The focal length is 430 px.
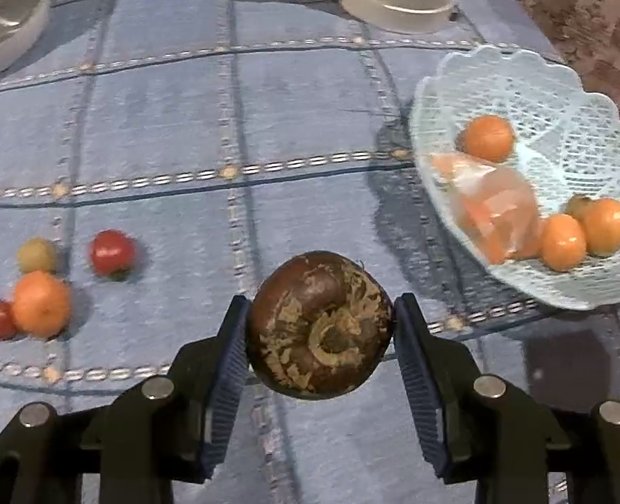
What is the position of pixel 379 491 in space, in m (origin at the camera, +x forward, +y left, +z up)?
(0.213, -0.038, -0.137)

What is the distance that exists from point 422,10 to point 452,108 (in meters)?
0.13

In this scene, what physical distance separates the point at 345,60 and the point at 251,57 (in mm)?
81

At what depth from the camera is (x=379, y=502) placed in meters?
0.21

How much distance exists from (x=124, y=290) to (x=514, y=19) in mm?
490

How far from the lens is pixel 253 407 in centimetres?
23.1

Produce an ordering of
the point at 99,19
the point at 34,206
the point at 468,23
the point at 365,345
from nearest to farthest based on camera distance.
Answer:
the point at 365,345, the point at 34,206, the point at 99,19, the point at 468,23

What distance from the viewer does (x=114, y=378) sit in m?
0.23

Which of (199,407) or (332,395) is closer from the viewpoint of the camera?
(199,407)

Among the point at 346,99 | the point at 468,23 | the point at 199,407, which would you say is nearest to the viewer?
the point at 199,407

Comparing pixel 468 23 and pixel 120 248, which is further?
pixel 468 23

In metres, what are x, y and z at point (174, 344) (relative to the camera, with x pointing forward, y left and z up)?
(0.242, 0.080, -0.056)

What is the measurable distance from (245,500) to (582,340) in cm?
24.3

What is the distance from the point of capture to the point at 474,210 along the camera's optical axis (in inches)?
9.25

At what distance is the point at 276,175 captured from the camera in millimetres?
293

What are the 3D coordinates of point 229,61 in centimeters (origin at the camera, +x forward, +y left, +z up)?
(33.0, 6.9, 15.8)

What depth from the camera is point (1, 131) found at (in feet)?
0.94

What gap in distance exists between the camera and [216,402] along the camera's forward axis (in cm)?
8.5

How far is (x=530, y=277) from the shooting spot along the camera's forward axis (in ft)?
0.86

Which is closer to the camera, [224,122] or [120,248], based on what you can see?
[120,248]

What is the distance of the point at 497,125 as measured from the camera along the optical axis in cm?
28.4

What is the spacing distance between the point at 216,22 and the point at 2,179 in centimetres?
24.0

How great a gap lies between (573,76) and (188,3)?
0.37 metres
